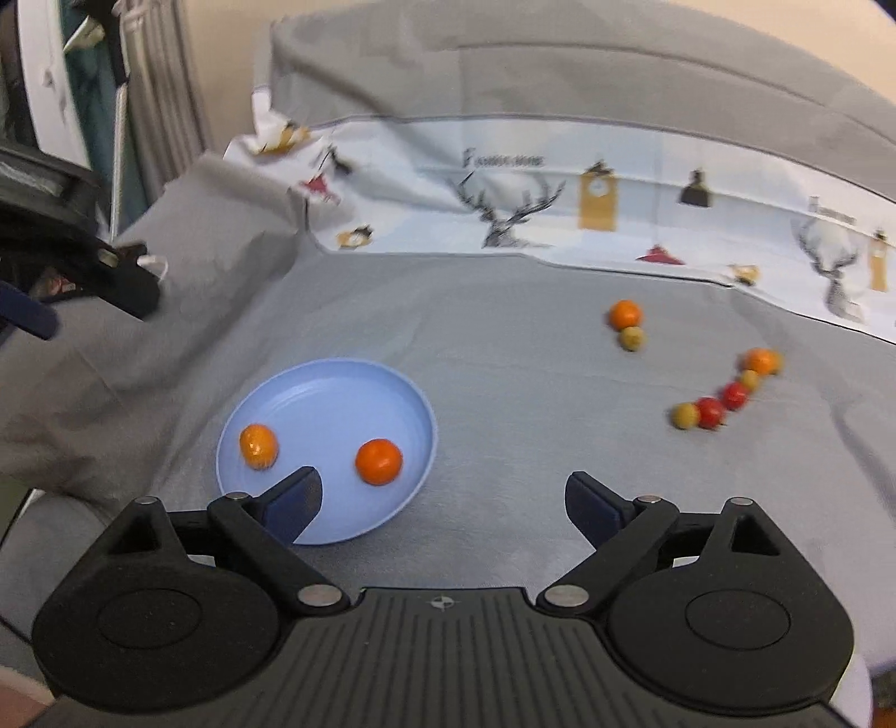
In the camera view, does sliding the yellowish fruit at x=633, y=337 toward the deep orange fruit at x=378, y=461 mean moving it right or left?
Answer:
Left.
Compared with the right side of the image, does the left side show more or less of the yellowish fruit at x=633, y=337?
Answer:
Less.
Once the picture is rotated 180 degrees, which would have the smaller top-origin y pixel value, the deep orange fruit at x=378, y=461 or the yellowish fruit at x=633, y=337?
Answer:
The deep orange fruit.
